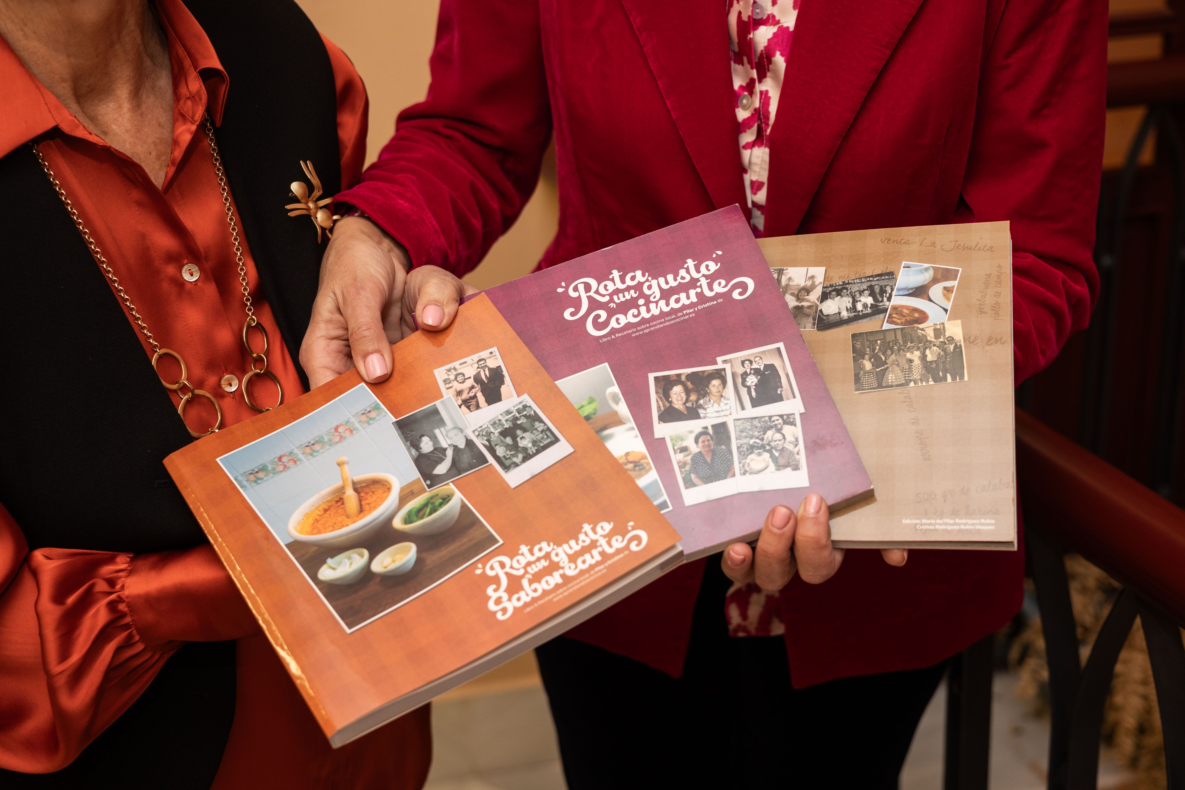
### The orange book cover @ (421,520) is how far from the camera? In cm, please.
54.5 cm

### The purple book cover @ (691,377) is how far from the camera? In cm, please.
59.7 cm

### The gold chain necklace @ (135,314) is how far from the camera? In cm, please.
60.6 cm

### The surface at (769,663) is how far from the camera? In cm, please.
80.6 cm

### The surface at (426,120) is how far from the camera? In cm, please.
80.1 cm

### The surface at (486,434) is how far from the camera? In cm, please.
57.2 cm

